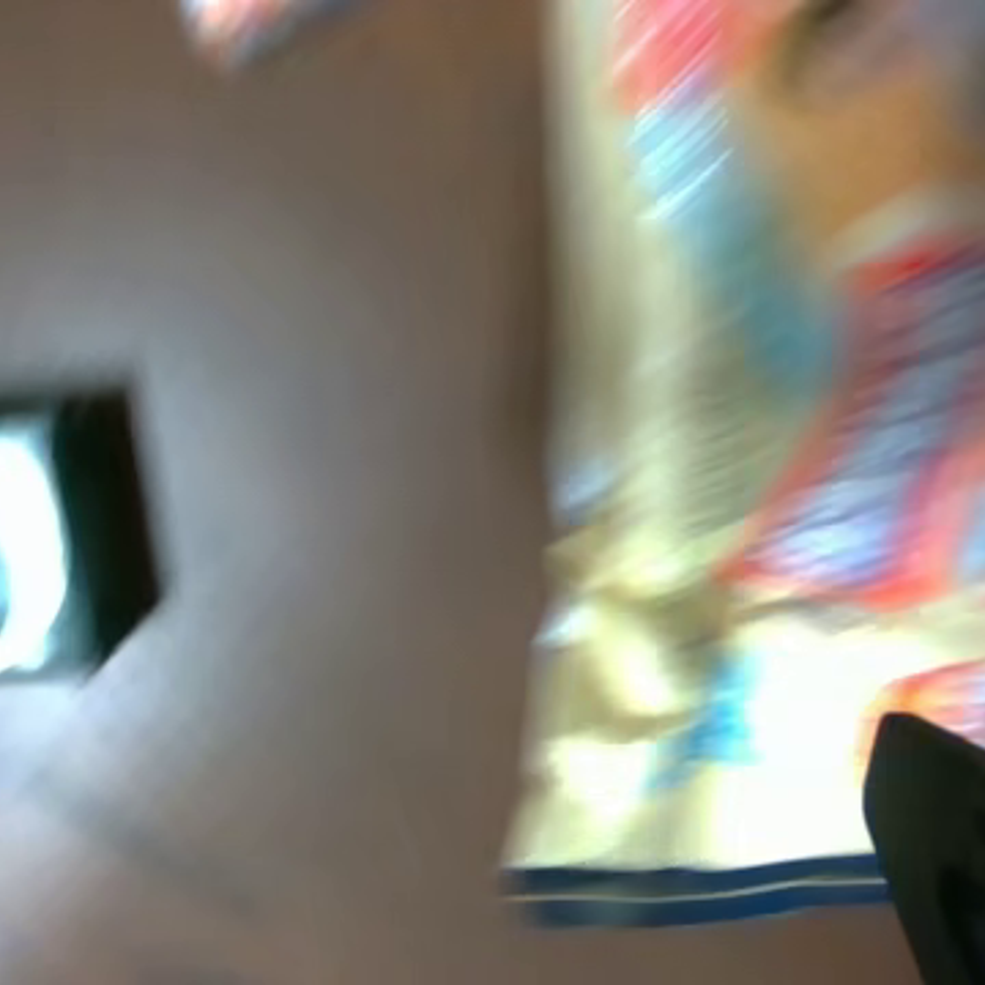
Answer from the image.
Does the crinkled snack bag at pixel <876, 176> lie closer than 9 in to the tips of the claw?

Yes

